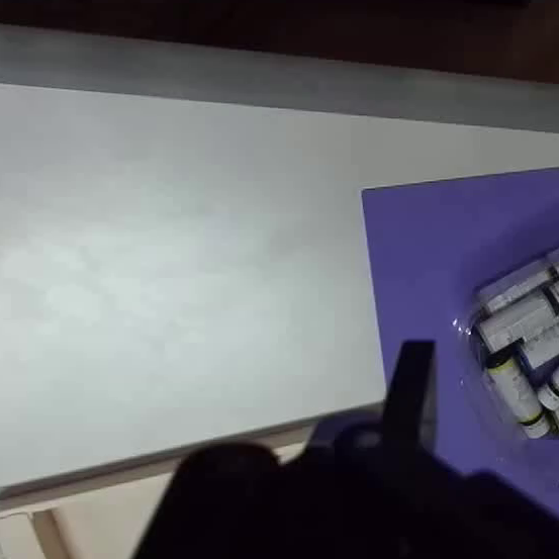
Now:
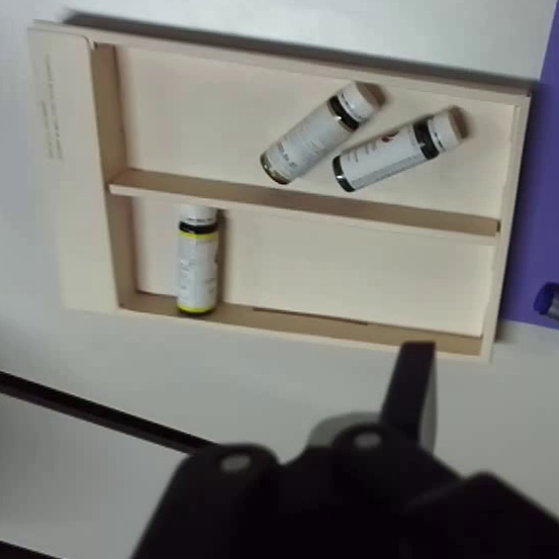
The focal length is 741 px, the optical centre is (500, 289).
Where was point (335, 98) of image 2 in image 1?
hidden
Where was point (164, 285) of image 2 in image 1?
out of view
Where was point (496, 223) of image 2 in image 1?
hidden
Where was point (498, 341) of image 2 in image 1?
out of view
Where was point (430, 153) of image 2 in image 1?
hidden
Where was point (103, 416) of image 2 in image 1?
out of view
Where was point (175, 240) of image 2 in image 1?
out of view
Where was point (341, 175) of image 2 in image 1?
hidden
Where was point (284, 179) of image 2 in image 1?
hidden
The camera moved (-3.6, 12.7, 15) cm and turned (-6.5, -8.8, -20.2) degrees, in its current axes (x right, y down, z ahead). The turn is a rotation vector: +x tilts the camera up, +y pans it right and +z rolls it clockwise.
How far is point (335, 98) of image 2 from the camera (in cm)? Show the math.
Match in image 1: hidden, so can't triangulate
Estimated depth ≈ 43.6 cm
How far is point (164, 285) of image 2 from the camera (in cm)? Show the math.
Match in image 1: out of view, so can't triangulate
Estimated depth ≈ 50.8 cm
